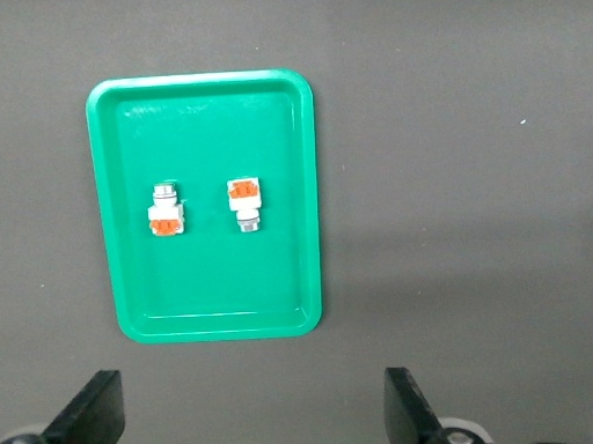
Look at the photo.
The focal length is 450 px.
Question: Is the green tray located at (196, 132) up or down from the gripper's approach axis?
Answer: up

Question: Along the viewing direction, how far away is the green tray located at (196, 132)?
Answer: 21.6 inches

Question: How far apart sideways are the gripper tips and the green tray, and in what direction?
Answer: left 3.8 inches

